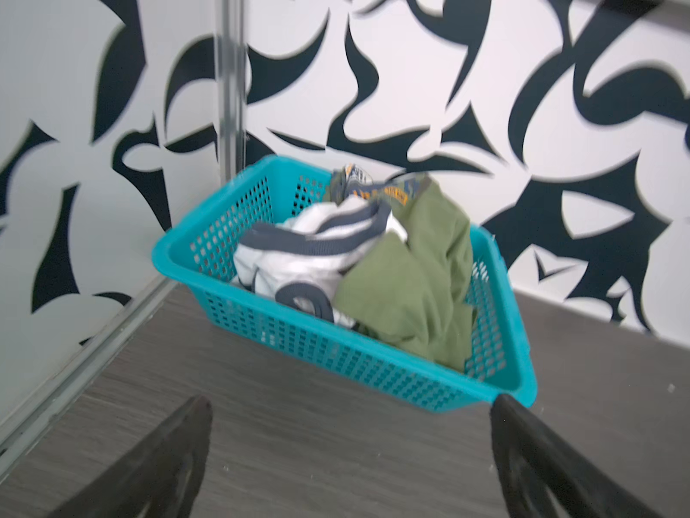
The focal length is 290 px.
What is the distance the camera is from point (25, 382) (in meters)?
0.274

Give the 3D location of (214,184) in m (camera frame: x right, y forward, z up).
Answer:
(-0.230, 0.503, 0.123)

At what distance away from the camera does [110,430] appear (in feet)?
0.781

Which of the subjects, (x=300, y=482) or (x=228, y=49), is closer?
(x=300, y=482)

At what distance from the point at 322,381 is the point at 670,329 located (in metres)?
0.691

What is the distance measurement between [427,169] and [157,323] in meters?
0.430

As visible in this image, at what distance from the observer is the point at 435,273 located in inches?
12.19

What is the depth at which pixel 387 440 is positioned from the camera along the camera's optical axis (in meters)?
0.289

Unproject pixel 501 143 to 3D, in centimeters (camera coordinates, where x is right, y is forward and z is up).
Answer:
(23.8, 44.1, 16.4)

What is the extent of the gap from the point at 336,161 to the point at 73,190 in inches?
13.53

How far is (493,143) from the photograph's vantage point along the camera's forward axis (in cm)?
44.2

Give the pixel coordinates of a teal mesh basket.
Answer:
[348,355]

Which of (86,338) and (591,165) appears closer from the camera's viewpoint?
(86,338)

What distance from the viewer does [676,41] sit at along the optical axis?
34.8 centimetres

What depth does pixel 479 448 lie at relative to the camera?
307 millimetres

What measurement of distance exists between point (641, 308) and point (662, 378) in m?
0.134

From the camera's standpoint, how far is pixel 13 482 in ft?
0.665

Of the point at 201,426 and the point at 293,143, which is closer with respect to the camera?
the point at 201,426
